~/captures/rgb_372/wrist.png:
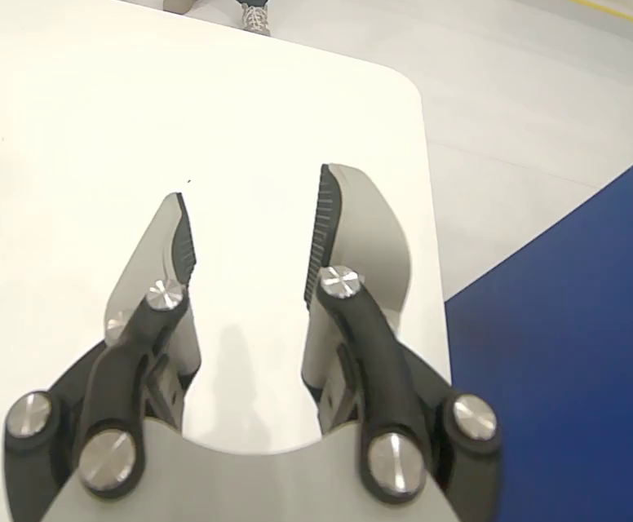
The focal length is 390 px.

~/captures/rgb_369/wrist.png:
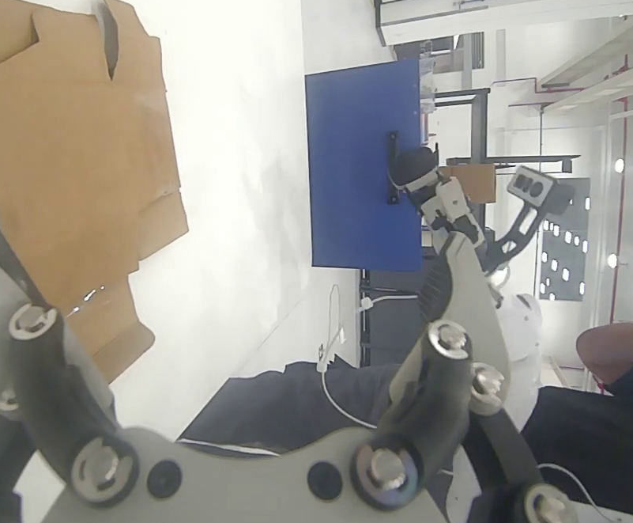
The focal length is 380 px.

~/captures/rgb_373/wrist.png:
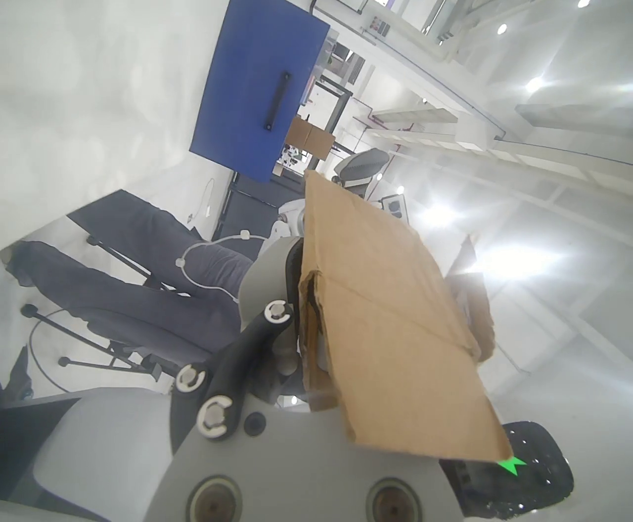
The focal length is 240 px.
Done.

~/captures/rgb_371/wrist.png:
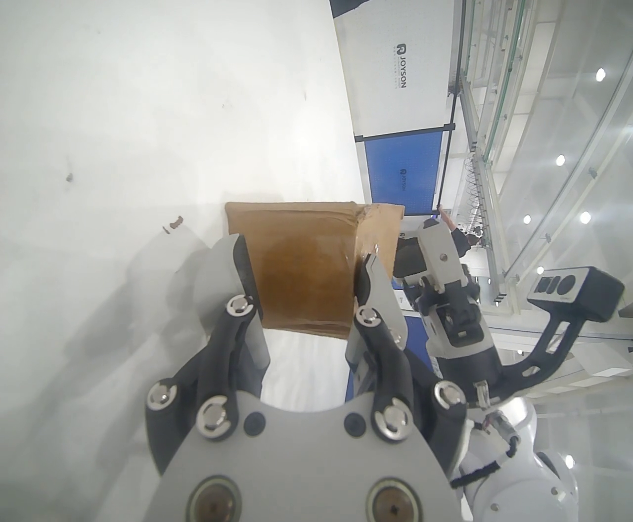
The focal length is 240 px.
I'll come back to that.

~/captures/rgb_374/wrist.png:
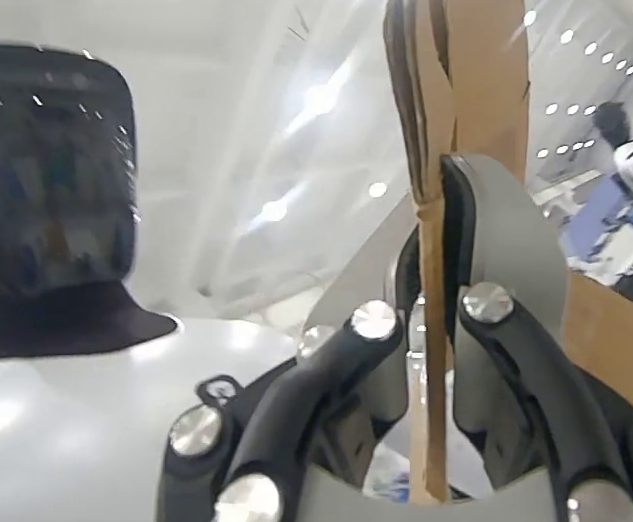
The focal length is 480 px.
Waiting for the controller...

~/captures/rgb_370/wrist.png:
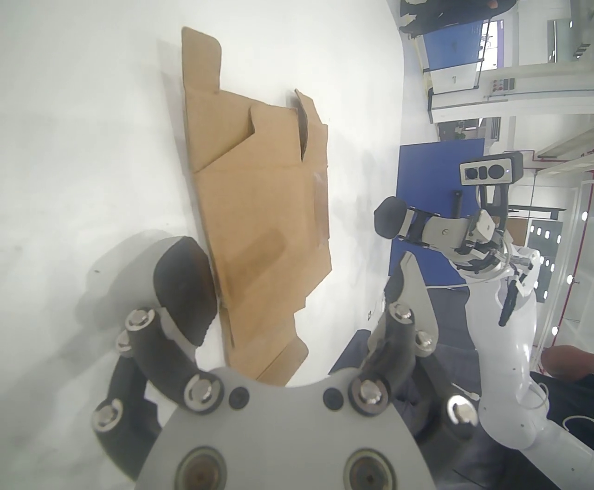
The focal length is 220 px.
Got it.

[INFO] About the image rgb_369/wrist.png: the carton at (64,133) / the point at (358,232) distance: 0.638 meters
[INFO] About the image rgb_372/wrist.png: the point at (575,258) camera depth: 0.377 meters
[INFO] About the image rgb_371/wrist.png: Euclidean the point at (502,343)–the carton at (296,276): 7.218 meters
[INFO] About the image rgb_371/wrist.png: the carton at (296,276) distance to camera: 0.122 meters
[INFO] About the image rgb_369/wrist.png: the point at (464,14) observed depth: 5.629 meters
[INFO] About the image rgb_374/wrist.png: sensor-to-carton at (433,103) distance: 0.102 meters
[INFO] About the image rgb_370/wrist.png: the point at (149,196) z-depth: 0.097 meters
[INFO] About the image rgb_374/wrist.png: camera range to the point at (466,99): 0.115 meters
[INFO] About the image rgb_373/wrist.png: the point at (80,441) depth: 0.301 meters
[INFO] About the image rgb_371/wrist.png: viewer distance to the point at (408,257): 0.284 meters
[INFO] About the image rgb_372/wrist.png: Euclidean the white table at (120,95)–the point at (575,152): 1.837 meters
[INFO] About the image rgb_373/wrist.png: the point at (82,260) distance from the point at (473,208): 6.482 meters
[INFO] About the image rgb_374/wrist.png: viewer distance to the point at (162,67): 3.832 meters
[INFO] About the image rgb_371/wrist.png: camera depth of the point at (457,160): 5.495 meters
